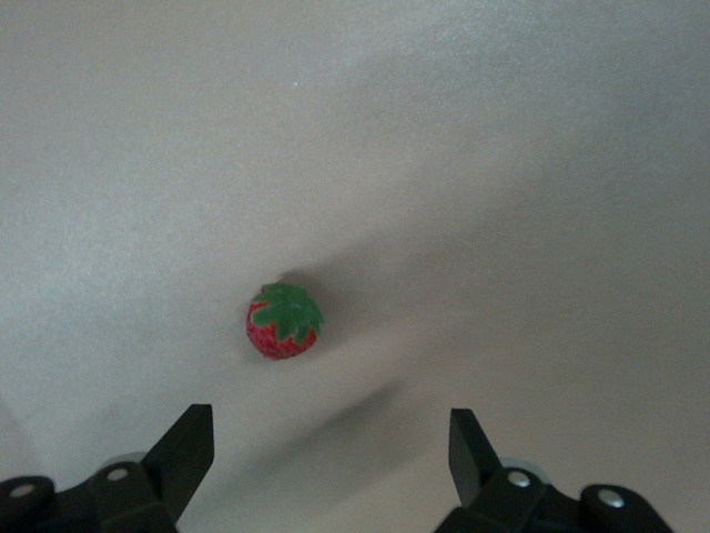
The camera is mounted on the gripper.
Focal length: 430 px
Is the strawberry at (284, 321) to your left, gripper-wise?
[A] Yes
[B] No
[A]
